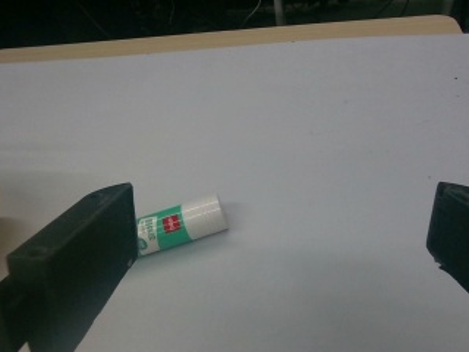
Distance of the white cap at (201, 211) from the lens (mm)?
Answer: 205
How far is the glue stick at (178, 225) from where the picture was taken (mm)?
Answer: 203
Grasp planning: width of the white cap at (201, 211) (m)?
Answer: 0.024
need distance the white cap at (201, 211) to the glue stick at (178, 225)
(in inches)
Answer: 0.7
